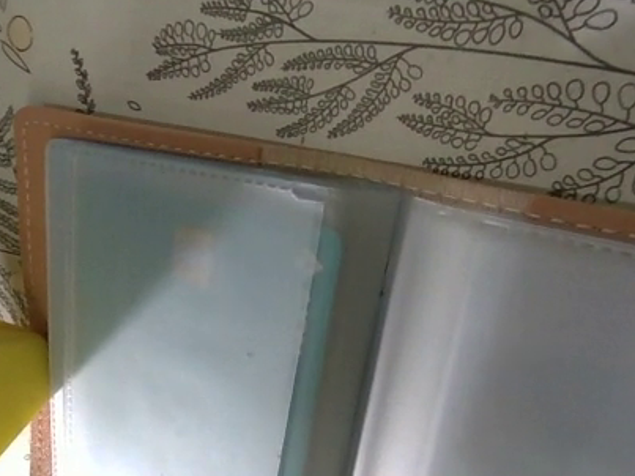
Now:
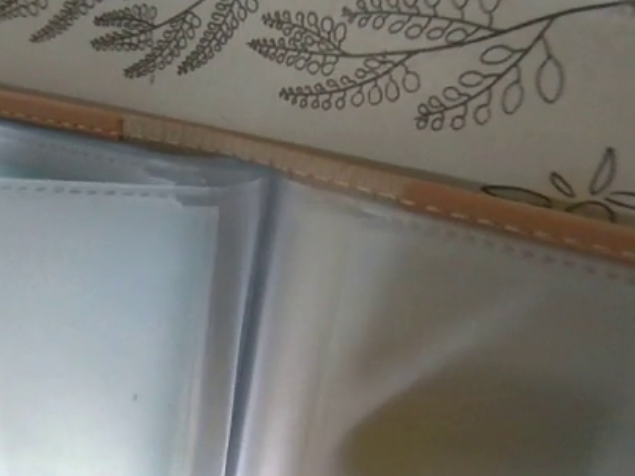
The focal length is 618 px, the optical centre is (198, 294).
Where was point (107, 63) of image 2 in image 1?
[261, 123]
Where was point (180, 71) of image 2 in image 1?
[330, 135]
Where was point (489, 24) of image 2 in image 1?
[626, 119]
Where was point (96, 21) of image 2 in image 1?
[255, 86]
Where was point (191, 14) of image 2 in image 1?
[346, 88]
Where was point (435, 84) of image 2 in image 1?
[571, 165]
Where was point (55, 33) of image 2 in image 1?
[214, 94]
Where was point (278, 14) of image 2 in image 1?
[428, 95]
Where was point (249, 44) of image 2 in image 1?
[399, 118]
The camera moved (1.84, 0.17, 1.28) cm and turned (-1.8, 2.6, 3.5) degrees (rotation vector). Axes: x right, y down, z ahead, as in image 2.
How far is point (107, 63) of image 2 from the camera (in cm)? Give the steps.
In image 1: (261, 123)
Lens distortion: small
Without the rotation = (261, 123) rotated by (1.8, -2.6, -3.5) degrees = (222, 100)
Parallax in x = 222 − 107 = 115 px
Pixels from centre = 222 − 198 = 24 px
Depth = (focal length × move right − pixels from centre × move ahead) ÷ parallax = (618 × 1.84 − 24 × 1.28) ÷ 115 = (1137.12 − 30.72) ÷ 115 = 1106.4 ÷ 115 = 9.6 cm
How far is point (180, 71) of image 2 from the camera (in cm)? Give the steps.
In image 1: (330, 135)
Lens distortion: small
Without the rotation = (330, 135) rotated by (1.8, -2.6, -3.5) degrees = (291, 109)
Parallax in x = 291 − 180 = 111 px
Pixels from centre = 291 − 198 = 93 px
Depth = (focal length × move right − pixels from centre × move ahead) ÷ parallax = (618 × 1.84 − 93 × 1.28) ÷ 111 = (1137.12 − 119.04) ÷ 111 = 1018.08 ÷ 111 = 9.2 cm
